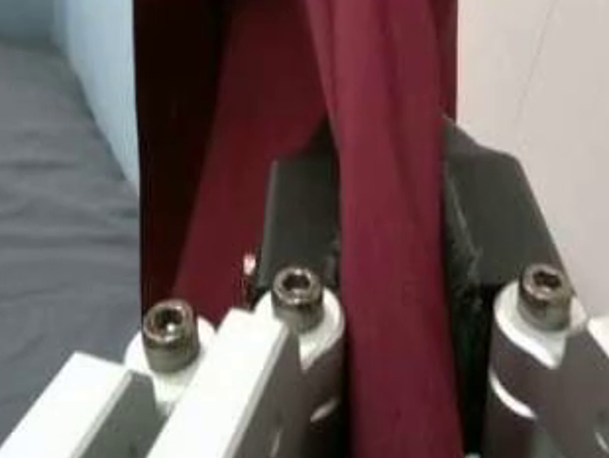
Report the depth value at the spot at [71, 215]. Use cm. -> 87.6 centimeters
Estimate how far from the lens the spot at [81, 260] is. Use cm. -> 83.4 centimeters
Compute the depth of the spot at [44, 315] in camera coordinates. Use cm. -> 77.5 centimeters
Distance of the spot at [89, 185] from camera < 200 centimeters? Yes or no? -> yes
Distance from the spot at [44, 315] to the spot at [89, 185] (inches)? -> 7.4 inches
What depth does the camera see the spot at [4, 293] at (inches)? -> 31.0 inches
